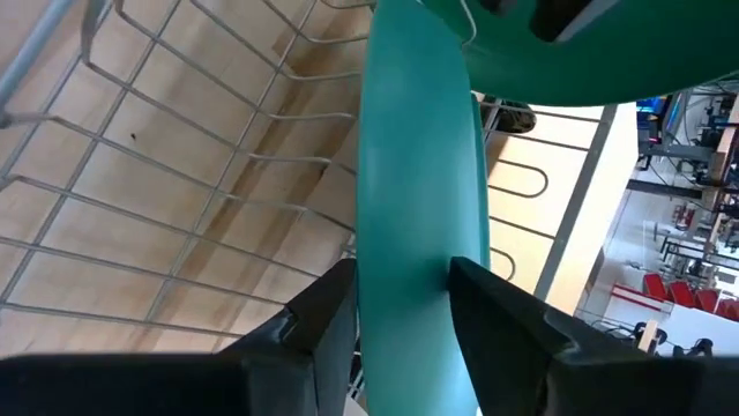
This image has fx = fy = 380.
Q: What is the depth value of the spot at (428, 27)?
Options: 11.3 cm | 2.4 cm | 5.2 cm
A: 11.3 cm
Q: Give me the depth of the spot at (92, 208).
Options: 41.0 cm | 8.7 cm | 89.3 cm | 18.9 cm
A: 18.9 cm
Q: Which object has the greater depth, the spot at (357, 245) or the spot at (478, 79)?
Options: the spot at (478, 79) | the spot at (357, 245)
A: the spot at (478, 79)
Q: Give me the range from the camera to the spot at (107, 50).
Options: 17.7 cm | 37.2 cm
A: 17.7 cm
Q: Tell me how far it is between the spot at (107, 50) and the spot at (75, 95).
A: 2.6 cm
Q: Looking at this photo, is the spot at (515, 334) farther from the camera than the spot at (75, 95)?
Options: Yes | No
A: No
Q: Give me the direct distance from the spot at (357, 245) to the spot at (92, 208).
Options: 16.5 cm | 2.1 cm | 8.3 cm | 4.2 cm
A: 16.5 cm
